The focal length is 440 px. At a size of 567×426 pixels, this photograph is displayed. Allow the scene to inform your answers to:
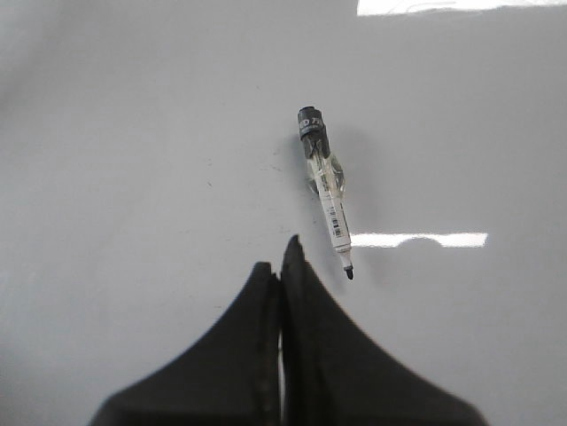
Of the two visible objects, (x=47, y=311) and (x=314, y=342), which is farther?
(x=47, y=311)

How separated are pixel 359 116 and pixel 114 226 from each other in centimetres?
22.4

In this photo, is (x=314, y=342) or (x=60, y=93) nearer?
(x=314, y=342)

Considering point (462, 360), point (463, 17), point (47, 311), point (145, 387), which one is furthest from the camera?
point (463, 17)

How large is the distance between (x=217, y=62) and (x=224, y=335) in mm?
338

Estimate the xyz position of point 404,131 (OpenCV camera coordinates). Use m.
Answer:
(0.101, -0.053, 0.366)

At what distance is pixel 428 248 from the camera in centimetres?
34.9

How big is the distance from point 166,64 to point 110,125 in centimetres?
7.2

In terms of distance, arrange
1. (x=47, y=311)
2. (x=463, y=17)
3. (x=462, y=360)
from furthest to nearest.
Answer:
(x=463, y=17) → (x=47, y=311) → (x=462, y=360)

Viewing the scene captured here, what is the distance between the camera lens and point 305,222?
358 millimetres

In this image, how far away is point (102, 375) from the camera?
0.346 m

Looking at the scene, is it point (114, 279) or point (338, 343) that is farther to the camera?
point (114, 279)

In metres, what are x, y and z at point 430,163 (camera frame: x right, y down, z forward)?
(0.120, -0.026, 0.361)

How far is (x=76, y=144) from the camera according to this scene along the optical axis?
0.376 meters

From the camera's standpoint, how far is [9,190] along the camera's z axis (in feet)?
1.217

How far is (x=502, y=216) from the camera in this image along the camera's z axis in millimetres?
350

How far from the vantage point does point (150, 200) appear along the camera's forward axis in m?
0.367

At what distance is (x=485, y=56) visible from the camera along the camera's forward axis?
37.4cm

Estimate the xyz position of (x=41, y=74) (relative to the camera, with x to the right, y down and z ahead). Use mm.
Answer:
(-213, -105, 387)

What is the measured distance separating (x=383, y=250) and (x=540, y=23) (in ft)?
0.779

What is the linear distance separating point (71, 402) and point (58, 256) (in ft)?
0.373

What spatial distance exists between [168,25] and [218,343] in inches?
14.66

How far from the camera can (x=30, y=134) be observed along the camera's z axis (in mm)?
378
